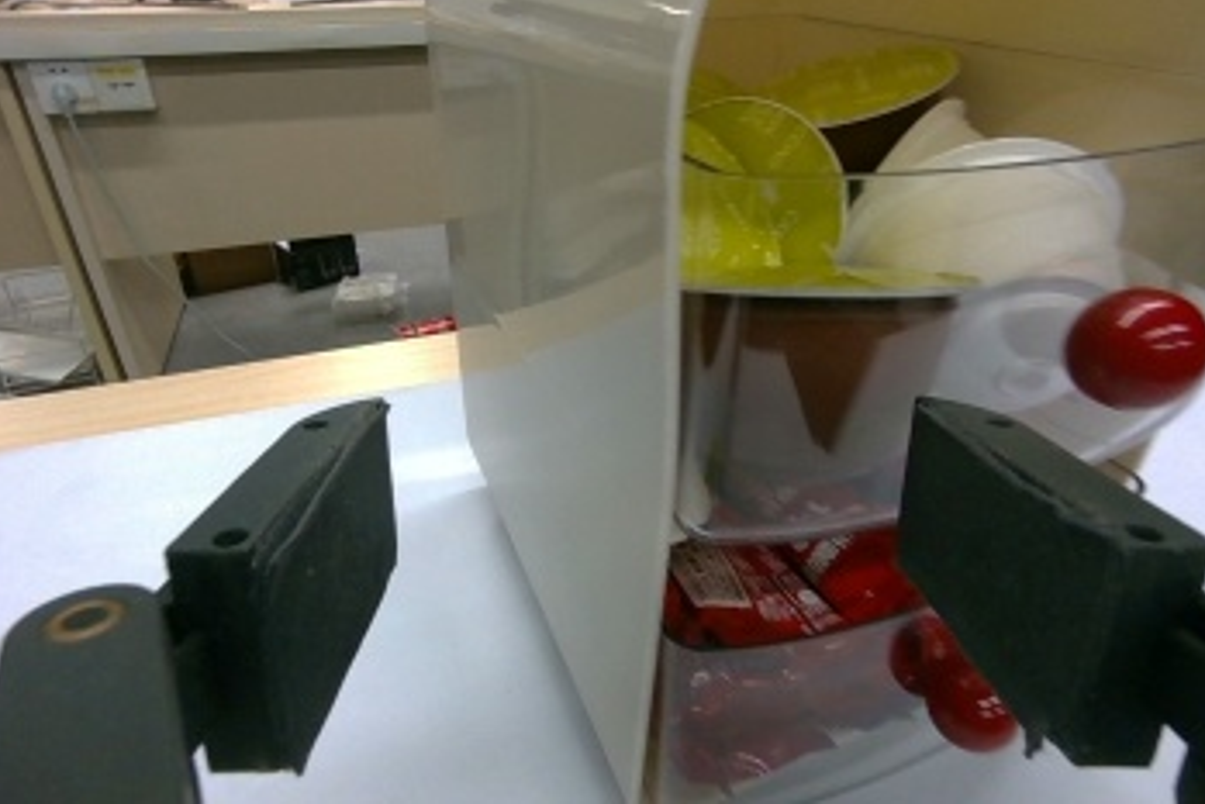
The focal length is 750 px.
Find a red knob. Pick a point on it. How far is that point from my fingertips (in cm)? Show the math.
Where the fingertips would meet: pixel (654, 440), depth ≈ 11.4 cm
Red knob: pixel (1137, 346), depth ≈ 10.1 cm
Ahead = object depth - fingertip depth = 10.1 - 11.4 = -1.3 cm
Right of the fingertips ≈ 6.4 cm
Down from the fingertips ≈ -1.3 cm
Total distance = √(ahead² + right² + down²) = √((-1.3)² + 6.4² + (-1.3)²) = 6.7 cm
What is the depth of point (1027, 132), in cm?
17.4
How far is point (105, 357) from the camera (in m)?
1.467
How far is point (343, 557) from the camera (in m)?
0.085
